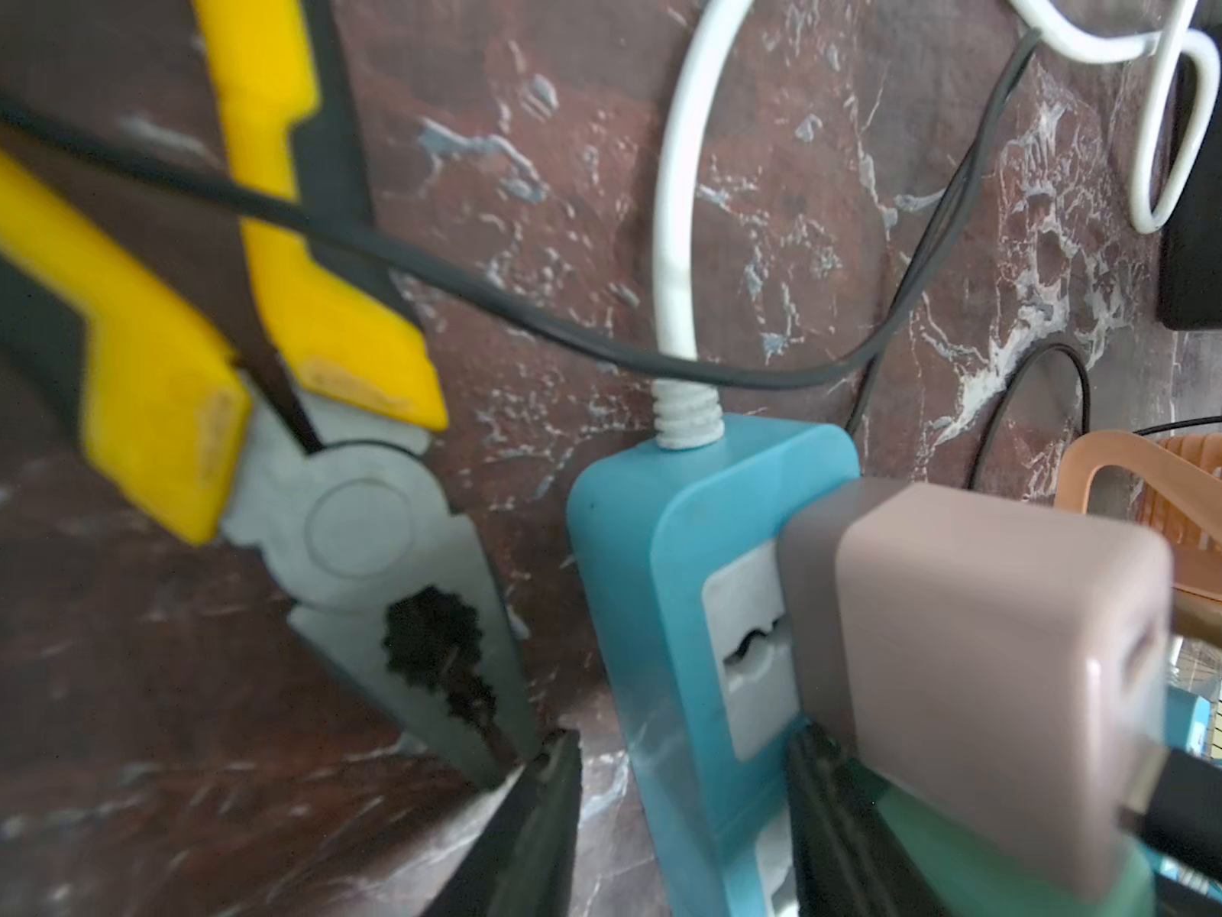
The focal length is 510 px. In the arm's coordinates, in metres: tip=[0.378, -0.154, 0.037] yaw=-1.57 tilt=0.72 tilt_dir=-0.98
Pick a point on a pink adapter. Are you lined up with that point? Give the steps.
Pink adapter: pixel (981, 635)
Going straight down, the gripper lands at: (679, 747)
Gap right in the picture ≈ 0.025 m
Gap up in the picture ≈ 0.027 m
Picture right, in the arm's axes = (cos(yaw), sin(yaw)) = (cos(-1.57), sin(-1.57)) = (0.001, -1.000)
Picture up, in the arm's axes = (-sin(yaw), cos(yaw)) = (1.000, 0.001)
Move = gap right * picture right + gap up * picture up = 0.025 * (0.001, -1.000) + 0.027 * (1.000, 0.001) = (0.027, -0.025) m
New position = tip + move = (0.378, -0.154) + (0.027, -0.025) = (0.405, -0.179) m
Length of the move = sqrt(0.027^2 + (-0.025)^2) = 0.037 m
Lined up (within 0.02 m)? 0.037 >= 0.02, so no
